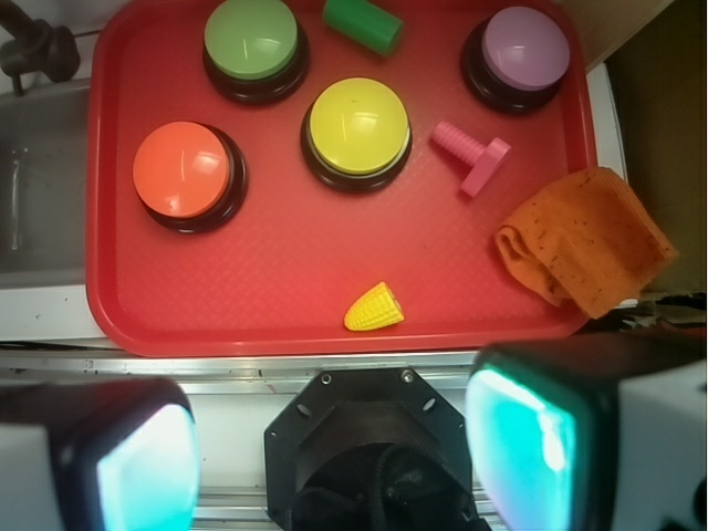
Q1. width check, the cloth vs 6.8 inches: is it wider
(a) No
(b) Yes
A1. (a)

